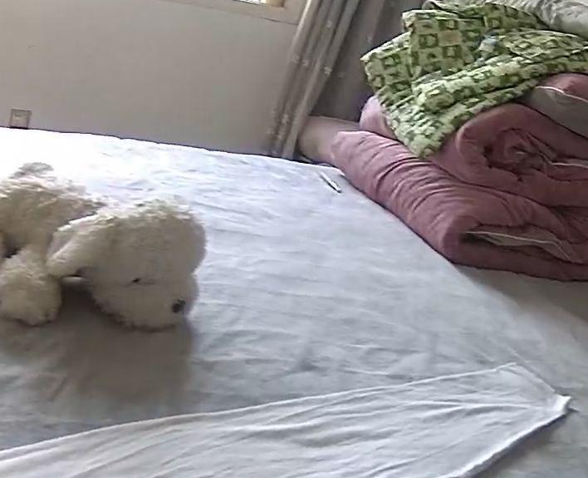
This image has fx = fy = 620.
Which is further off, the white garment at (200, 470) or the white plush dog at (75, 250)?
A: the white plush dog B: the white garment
A
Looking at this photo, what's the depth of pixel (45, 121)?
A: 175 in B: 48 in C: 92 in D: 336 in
C
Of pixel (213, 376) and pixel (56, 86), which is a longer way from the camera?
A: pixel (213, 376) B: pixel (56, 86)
B
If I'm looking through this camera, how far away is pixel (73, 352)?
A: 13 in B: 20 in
B
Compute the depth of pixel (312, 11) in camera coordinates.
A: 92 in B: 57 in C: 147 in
A
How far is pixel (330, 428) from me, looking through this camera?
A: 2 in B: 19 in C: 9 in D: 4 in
B
